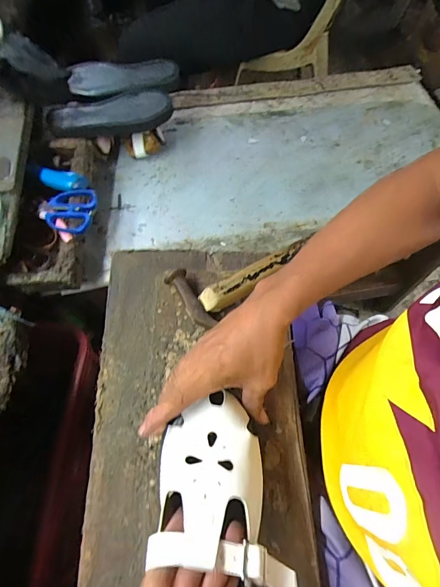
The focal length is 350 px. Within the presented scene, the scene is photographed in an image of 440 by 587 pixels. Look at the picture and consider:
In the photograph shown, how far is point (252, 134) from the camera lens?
2.641ft

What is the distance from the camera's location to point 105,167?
0.72 m

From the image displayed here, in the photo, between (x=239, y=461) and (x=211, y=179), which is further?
(x=211, y=179)

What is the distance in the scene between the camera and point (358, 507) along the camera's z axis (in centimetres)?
32.7

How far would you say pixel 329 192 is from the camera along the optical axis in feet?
2.39

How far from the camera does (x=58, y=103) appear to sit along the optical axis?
2.276 ft

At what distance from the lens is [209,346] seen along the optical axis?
1.211 ft

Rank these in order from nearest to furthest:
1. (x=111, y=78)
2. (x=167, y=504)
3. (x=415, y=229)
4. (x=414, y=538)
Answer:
(x=414, y=538) → (x=167, y=504) → (x=415, y=229) → (x=111, y=78)

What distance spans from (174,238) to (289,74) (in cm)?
80.7

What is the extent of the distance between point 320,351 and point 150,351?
0.23 metres

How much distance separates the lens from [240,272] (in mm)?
472

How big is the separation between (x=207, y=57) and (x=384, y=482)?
120.6 cm

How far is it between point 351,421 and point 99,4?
4.869 ft

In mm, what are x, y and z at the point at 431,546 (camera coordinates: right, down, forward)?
(150, 180, 249)

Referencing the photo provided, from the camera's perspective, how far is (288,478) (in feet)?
1.32

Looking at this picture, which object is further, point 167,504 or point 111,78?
point 111,78

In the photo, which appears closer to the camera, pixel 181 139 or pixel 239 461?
pixel 239 461

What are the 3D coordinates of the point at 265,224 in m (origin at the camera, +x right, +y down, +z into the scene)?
(0.089, -0.136, 0.692)

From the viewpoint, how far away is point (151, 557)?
10.88 inches

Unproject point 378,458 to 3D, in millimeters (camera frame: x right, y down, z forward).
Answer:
(139, 144, 306)

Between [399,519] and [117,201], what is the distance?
26.01 inches

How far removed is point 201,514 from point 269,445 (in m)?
0.14

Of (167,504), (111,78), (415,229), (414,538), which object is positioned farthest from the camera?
(111,78)
